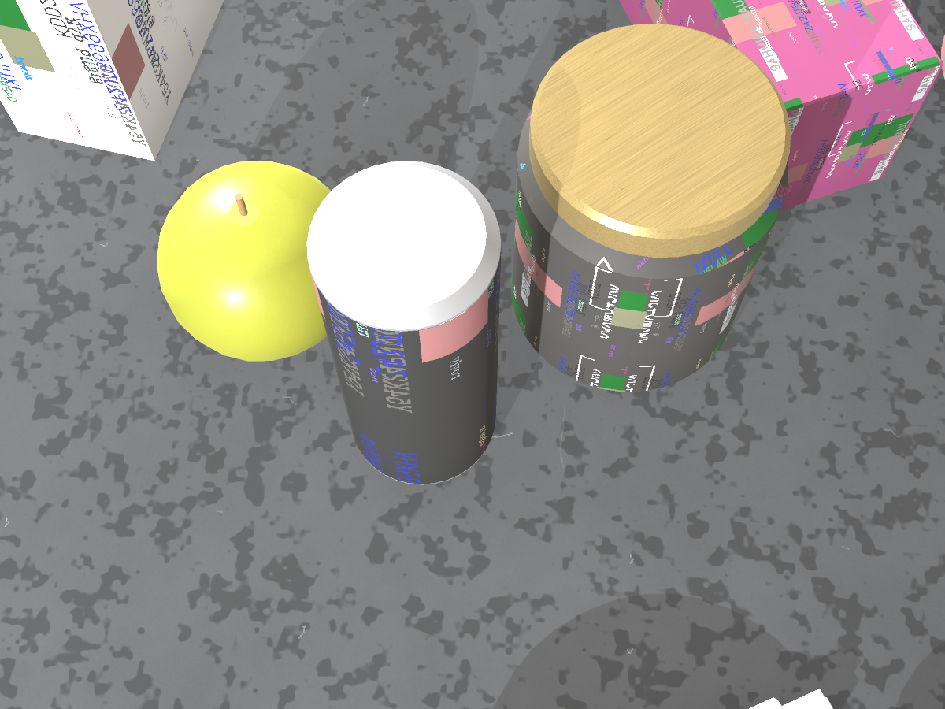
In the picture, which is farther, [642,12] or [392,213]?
[642,12]

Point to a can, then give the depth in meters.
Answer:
[411,315], 0.320 meters

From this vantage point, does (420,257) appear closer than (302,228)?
Yes

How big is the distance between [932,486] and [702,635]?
0.102 meters

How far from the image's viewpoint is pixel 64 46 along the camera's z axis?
440mm

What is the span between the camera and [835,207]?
0.488 meters

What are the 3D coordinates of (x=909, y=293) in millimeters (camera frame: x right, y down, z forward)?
(169, -24, 472)

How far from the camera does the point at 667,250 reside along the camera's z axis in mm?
361

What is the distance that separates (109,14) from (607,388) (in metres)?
0.222

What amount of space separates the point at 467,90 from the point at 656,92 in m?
0.154

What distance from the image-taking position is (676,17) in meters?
0.476

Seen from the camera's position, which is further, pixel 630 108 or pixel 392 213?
pixel 630 108

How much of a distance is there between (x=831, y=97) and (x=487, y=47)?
0.161 m

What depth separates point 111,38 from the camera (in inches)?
17.16

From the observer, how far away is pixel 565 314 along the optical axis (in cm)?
41.1

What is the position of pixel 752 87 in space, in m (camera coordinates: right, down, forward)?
(0.086, -0.082, 0.375)

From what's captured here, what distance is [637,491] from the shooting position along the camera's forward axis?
439 millimetres

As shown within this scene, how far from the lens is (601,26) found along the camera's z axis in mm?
527
